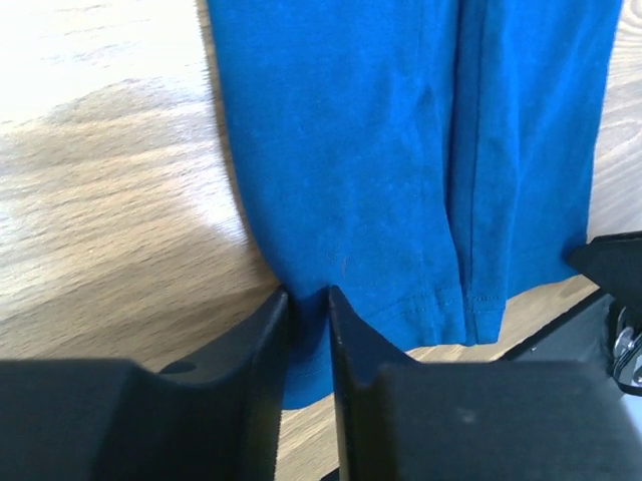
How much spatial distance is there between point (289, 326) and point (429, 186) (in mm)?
83

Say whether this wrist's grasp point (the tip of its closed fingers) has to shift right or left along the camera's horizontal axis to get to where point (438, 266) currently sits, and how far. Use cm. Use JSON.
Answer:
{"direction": "right", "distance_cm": 5.8}

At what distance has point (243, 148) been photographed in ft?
0.409

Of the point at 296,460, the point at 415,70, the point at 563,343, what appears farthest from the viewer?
the point at 563,343

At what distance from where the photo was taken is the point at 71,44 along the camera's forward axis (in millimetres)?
100

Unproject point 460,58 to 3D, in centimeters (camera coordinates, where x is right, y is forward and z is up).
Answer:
(5.7, 16.0, 7.7)

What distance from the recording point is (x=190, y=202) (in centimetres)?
12.5

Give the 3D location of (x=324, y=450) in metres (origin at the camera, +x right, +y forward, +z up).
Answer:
(0.000, 0.186, -0.098)

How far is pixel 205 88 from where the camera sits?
119 millimetres

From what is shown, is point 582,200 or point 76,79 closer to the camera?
point 76,79

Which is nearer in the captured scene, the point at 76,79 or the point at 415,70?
the point at 76,79

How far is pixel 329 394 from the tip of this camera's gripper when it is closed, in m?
0.057

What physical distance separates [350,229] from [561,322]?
0.210m

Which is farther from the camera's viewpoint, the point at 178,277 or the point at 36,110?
the point at 178,277

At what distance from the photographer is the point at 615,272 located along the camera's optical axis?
208 millimetres

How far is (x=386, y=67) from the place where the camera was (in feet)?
0.470

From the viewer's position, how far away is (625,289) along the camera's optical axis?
0.205m

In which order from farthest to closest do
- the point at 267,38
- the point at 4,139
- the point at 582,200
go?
the point at 582,200 > the point at 267,38 > the point at 4,139

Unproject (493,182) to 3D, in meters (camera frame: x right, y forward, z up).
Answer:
(0.075, 0.173, 0.028)

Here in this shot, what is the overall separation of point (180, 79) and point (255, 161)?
32 millimetres

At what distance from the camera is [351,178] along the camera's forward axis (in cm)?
14.7

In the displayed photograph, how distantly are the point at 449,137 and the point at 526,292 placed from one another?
12.6 cm

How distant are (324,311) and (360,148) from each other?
6.3 cm

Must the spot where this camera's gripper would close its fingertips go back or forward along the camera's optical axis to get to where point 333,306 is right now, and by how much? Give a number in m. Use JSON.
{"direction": "back", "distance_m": 0.030}

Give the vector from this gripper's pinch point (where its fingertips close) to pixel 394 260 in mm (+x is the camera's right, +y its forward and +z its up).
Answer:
(36, 17, 13)

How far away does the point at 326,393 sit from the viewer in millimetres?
165

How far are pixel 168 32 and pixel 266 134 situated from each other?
39mm
